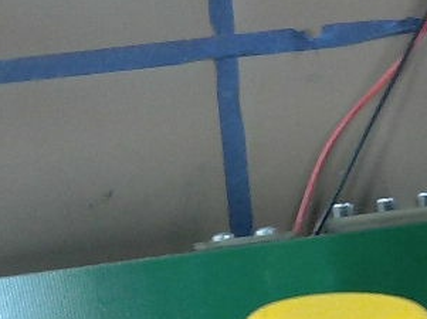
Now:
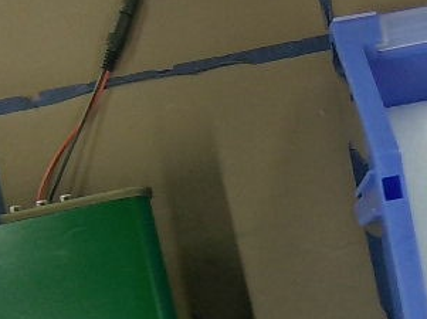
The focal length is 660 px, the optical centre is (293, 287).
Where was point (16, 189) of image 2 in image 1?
[272, 171]
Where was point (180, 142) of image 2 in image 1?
out of view
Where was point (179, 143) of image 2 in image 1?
out of view
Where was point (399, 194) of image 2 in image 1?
out of view
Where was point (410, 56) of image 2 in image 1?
out of view
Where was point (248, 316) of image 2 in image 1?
out of view
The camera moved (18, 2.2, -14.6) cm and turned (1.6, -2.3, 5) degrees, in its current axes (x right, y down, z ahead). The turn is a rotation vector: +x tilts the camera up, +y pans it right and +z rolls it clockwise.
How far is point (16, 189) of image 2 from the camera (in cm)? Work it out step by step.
Same point in image 1: (272, 171)
Lens distortion: small
With the camera's turn undone = (272, 171) rotated by (-1.6, 2.3, -5) degrees = (289, 191)
Disparity in x = 289 - 16 = 273 px
Pixels from centre = 289 - 293 = -4 px
Depth = (focal length * move right - pixels from centre * move ahead) / disparity = (660 * 18 - (-4) * (-14.6)) / 273 = (11880 - 58.4) / 273 = 11821.6 / 273 = 43.3 cm
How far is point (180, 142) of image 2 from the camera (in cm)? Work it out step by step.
Same point in image 1: out of view, so can't triangulate
Depth ≈ 43.0 cm
